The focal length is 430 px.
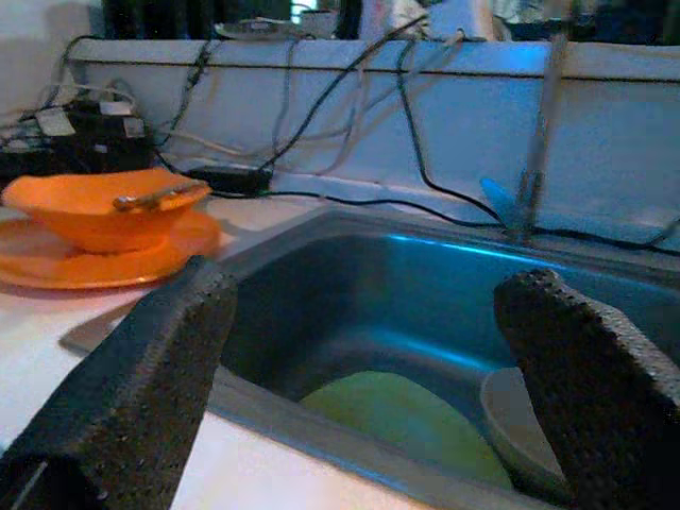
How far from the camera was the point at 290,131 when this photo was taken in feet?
2.212

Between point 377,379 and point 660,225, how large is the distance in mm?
390

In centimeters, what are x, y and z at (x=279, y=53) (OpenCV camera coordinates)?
(-8.9, -28.8, 63.0)

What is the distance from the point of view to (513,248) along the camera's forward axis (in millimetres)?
519

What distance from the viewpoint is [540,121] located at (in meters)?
0.491

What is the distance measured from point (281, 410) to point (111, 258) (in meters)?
0.276

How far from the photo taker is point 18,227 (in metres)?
0.450

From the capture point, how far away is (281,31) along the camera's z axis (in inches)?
23.43

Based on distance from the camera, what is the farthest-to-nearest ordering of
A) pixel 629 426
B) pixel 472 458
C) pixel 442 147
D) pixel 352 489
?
1. pixel 442 147
2. pixel 472 458
3. pixel 352 489
4. pixel 629 426

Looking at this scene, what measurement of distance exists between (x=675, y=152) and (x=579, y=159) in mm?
94

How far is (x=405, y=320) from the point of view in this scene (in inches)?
22.62

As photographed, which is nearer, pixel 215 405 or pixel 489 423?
pixel 215 405

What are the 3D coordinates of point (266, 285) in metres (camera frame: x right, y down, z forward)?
(-0.077, 0.038, 0.448)

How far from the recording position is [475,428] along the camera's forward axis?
456 mm

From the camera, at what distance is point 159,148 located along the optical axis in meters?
0.815

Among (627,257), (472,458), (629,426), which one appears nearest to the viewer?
(629,426)

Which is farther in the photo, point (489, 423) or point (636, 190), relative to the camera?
point (636, 190)

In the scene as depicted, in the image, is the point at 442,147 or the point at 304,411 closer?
the point at 304,411

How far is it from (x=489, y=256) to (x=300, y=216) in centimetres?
25.8

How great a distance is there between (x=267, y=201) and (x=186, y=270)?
58.6 cm

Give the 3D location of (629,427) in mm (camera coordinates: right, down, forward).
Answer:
(44, 27, 65)

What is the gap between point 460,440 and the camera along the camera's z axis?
0.443m

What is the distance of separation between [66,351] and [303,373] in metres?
0.288
